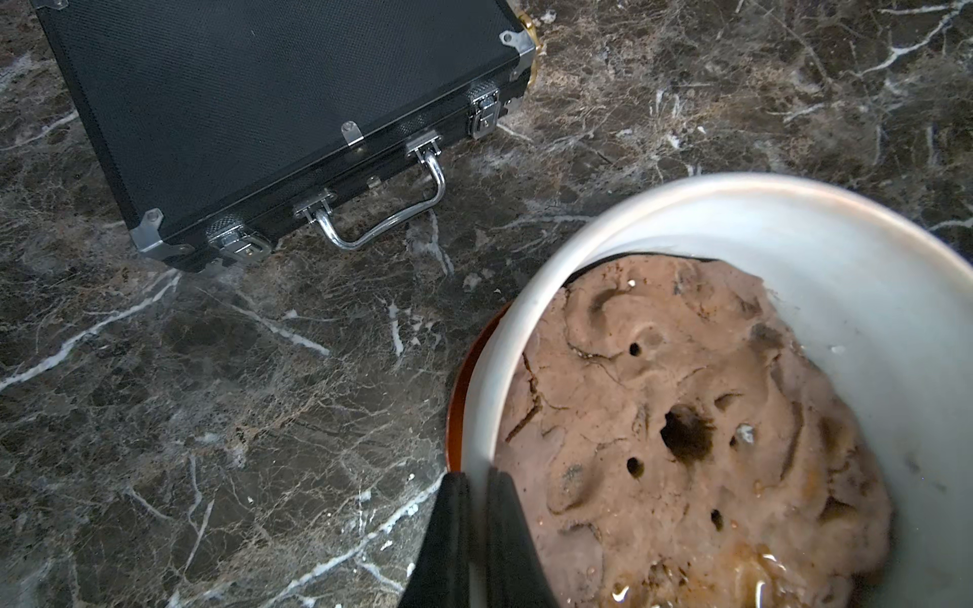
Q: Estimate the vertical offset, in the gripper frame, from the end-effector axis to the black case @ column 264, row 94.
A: Up by 9.7 cm.
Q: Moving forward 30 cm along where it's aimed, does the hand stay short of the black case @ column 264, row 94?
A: No.
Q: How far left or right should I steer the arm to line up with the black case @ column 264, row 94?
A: Left by 14.5 cm.
